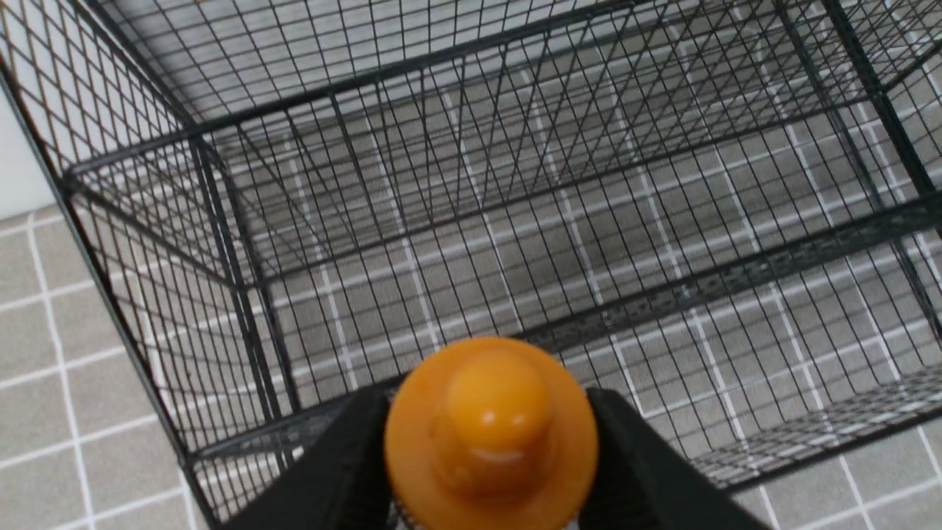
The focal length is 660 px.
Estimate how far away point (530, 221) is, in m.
0.38
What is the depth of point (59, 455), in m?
0.34
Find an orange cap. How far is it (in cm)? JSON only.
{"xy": [491, 440], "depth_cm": 8.2}
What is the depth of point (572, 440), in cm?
9.7
